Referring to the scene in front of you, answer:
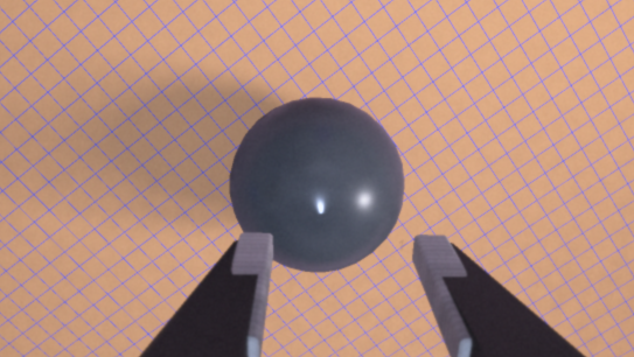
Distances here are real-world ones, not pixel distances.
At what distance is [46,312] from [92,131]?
8.2 centimetres

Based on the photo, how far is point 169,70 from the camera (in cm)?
17.5

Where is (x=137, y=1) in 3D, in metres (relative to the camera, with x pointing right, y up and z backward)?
(-0.062, 0.061, -0.168)

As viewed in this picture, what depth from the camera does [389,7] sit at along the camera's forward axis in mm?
172

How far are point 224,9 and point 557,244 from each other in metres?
0.161

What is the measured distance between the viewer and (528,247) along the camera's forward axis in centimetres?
20.5

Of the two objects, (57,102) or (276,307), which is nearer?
(57,102)

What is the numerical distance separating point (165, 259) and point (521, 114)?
151 mm

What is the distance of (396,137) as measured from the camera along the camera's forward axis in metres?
0.187

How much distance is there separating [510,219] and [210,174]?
0.121 metres

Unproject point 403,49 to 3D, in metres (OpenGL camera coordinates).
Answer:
(0.031, 0.047, -0.177)

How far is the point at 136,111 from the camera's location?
179 mm

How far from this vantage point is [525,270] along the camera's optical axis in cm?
20.8

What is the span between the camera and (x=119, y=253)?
0.644ft

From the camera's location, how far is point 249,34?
0.173 meters

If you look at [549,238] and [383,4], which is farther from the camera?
[549,238]
